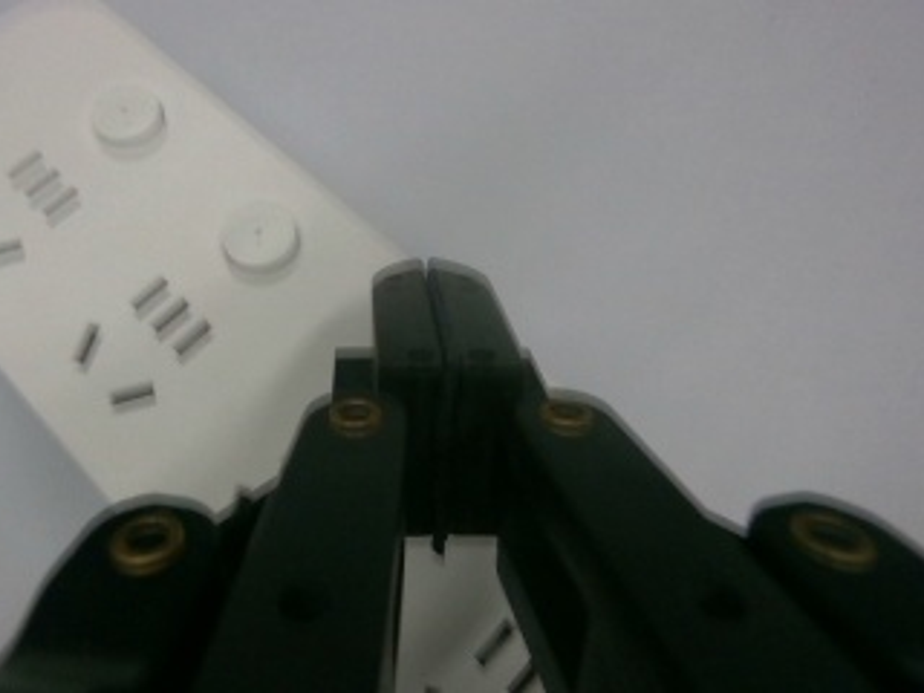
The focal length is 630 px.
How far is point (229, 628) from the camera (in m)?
0.050
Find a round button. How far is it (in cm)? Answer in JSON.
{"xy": [261, 238], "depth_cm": 12.0}
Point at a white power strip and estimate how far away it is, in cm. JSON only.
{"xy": [148, 264], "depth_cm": 12.0}
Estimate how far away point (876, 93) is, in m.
0.168
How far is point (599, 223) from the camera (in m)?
0.156
